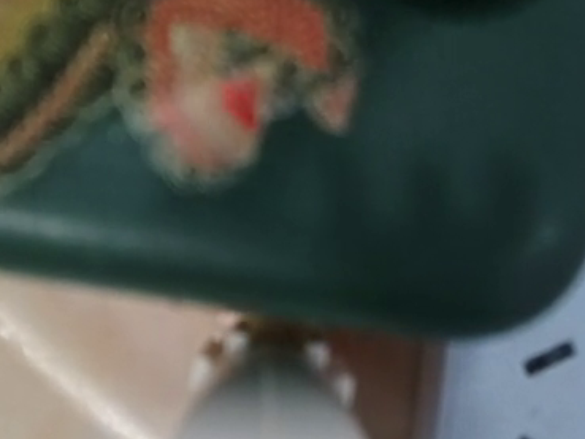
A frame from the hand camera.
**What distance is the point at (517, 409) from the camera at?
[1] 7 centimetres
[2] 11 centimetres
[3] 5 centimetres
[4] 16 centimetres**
2

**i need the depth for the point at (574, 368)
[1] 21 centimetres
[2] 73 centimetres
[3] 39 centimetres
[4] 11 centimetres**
4

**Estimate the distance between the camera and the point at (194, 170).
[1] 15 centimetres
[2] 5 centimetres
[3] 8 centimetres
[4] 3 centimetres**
2

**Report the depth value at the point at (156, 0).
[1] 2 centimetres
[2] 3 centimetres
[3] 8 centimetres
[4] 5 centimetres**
4

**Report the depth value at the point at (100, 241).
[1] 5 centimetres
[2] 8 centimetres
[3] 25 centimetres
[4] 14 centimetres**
1

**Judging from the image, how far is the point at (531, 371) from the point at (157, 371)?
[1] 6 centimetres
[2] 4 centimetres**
1

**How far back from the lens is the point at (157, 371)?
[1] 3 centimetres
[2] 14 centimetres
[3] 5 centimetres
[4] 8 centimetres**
2

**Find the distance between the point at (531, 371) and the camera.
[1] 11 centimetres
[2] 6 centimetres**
1

